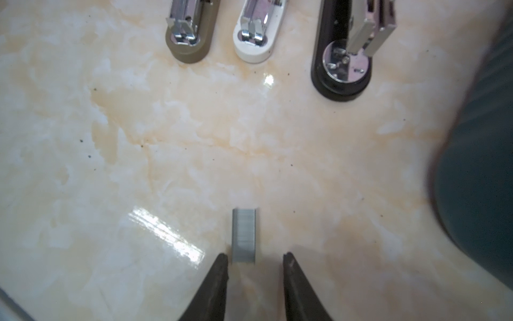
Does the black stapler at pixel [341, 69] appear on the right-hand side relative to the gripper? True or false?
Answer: True
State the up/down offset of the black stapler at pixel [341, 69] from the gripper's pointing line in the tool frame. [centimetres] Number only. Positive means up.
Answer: 8.5
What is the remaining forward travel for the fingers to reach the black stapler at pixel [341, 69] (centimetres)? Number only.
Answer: 6.0
